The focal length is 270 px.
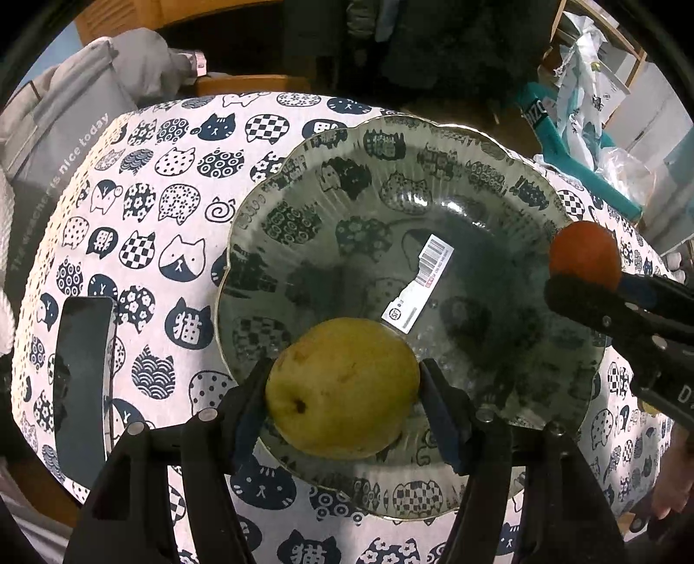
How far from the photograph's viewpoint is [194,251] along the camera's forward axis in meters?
0.172

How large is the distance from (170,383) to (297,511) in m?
0.117

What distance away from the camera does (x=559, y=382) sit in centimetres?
14.7

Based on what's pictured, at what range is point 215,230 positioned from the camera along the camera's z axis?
0.583 feet

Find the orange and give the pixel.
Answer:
(583, 254)

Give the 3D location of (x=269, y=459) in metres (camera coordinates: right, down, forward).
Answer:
(-0.046, 0.101, 0.134)

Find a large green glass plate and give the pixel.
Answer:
(499, 182)

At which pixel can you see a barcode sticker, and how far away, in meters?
(421, 282), 0.176 meters

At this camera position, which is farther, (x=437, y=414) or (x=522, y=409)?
(x=522, y=409)

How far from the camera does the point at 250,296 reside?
162 millimetres

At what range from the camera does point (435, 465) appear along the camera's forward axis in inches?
5.29

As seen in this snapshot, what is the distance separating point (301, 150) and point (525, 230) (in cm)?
17.7

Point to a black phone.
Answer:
(83, 386)

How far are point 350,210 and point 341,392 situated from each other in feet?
0.465

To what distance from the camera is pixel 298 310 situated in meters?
0.168

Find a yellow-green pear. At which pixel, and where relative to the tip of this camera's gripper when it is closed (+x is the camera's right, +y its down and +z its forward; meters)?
(342,386), offset (0.000, -0.005, -0.051)

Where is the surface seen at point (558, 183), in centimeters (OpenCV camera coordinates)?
(22.6, -11.6, 19.6)

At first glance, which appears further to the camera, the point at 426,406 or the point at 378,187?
the point at 378,187

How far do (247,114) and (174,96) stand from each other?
1.462 ft

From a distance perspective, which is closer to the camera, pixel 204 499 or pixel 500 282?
pixel 204 499

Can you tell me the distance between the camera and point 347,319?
0.333 feet

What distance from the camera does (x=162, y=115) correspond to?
188 millimetres
